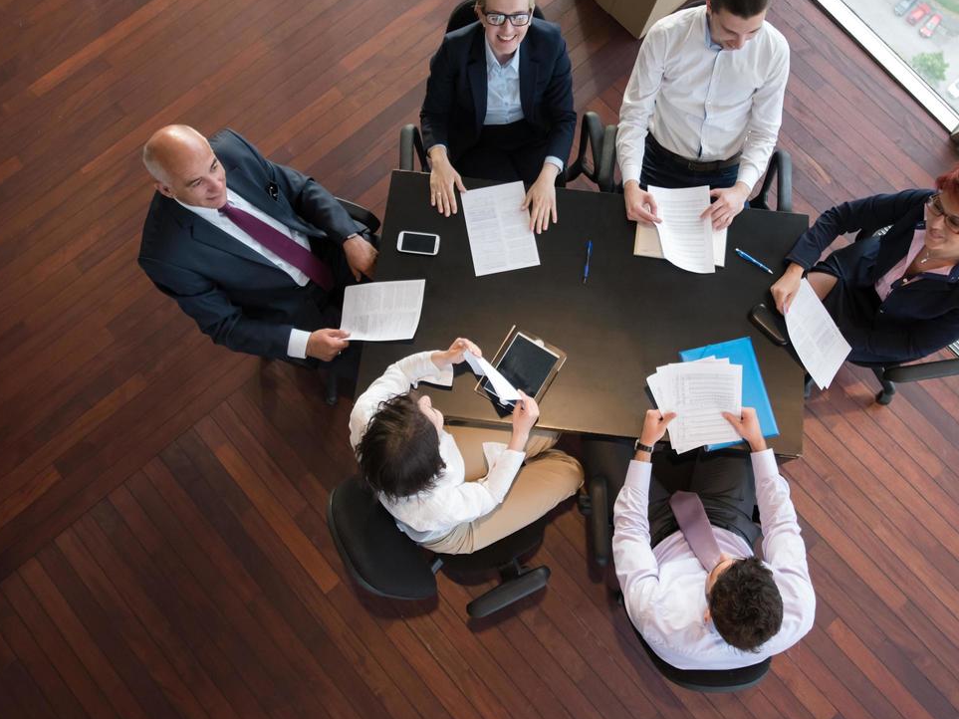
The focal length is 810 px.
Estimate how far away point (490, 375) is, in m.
2.486
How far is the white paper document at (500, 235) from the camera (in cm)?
277.1
